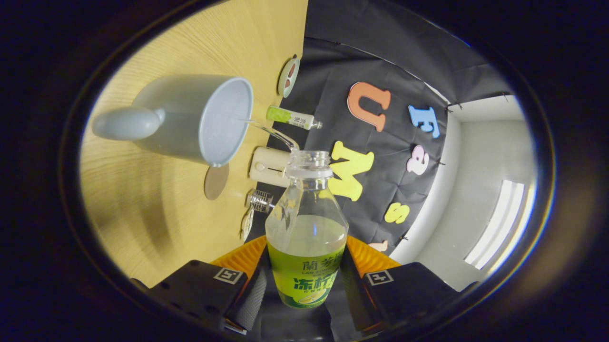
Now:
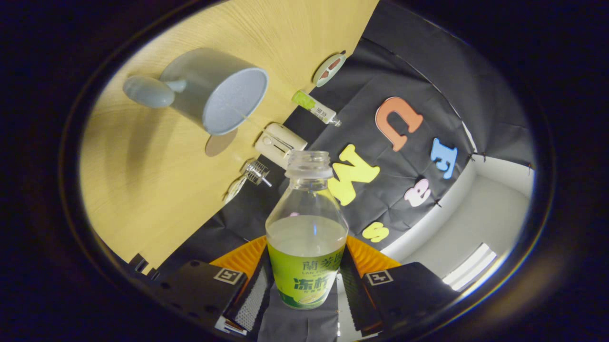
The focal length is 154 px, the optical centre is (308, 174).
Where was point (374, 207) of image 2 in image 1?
[385, 190]
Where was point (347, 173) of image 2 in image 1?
[345, 169]
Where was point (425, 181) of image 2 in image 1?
[419, 147]
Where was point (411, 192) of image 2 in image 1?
[411, 162]
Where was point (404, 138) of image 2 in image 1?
[382, 117]
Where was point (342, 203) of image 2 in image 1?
[352, 198]
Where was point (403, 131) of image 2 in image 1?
[379, 111]
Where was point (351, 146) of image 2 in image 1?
[338, 143]
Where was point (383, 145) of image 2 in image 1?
[367, 130]
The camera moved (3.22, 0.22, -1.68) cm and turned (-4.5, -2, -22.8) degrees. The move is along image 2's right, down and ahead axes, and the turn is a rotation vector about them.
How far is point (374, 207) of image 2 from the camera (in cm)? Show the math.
Same point in image 1: (385, 190)
Lens distortion: too large to triangulate
Depth by eye ≈ 95.5 cm
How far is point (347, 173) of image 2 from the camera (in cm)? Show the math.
Same point in image 1: (345, 169)
Lens distortion: small
With the camera's turn undone = (345, 169) rotated by (4.5, 2, 22.8) degrees = (352, 173)
Shift in x = 352 - 347 = 5 px, too small to triangulate
Depth by eye ≈ 86.0 cm
